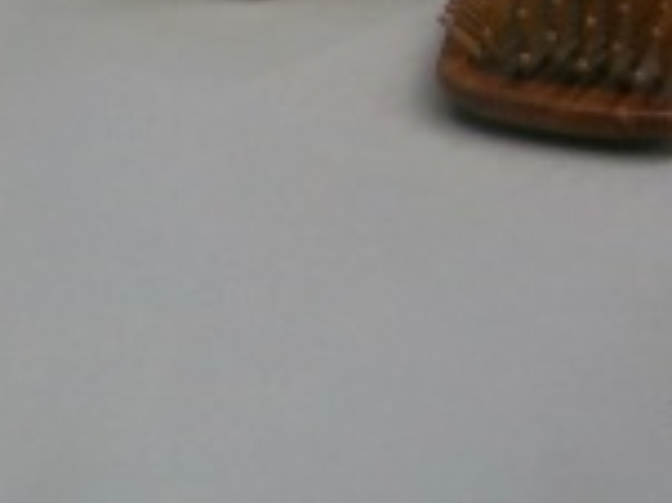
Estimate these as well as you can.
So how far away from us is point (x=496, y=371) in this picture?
9.0 inches
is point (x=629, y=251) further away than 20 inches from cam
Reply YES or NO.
NO
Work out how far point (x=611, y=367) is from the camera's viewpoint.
9.1 inches
